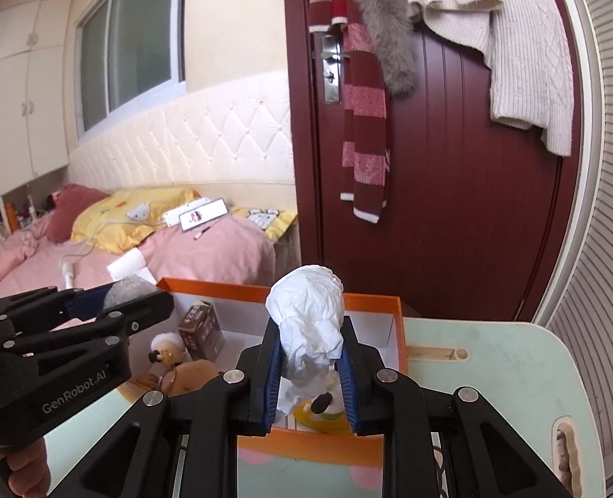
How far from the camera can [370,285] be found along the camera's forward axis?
0.82 meters

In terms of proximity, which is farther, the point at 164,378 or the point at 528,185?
the point at 528,185

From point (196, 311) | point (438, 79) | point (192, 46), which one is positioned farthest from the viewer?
point (192, 46)

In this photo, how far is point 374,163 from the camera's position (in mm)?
561

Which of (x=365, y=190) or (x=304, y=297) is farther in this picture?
(x=365, y=190)

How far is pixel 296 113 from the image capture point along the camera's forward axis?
65.6 centimetres

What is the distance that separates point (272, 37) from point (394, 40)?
364mm

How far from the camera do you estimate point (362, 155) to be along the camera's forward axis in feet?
1.84

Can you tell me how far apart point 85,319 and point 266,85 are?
73.7 cm

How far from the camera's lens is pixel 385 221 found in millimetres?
711

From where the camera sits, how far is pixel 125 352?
0.09 m

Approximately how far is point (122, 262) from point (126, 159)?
76.8 centimetres

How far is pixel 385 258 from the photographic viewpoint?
75.8 centimetres

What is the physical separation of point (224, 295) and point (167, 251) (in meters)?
0.51

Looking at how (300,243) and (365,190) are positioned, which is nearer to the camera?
(365,190)

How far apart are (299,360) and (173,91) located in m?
1.06

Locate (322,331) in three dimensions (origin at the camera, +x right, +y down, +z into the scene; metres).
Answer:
(0.006, 0.032, 0.100)

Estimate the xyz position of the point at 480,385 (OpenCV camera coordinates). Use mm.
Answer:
(163, 126, 188)

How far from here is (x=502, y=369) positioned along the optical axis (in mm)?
196

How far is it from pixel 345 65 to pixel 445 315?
2.544 feet

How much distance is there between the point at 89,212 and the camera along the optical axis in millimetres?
844

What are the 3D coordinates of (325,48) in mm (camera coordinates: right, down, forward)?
(47, -520, 550)

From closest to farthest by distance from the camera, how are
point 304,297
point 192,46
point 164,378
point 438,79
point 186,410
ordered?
point 186,410 < point 304,297 < point 164,378 < point 438,79 < point 192,46
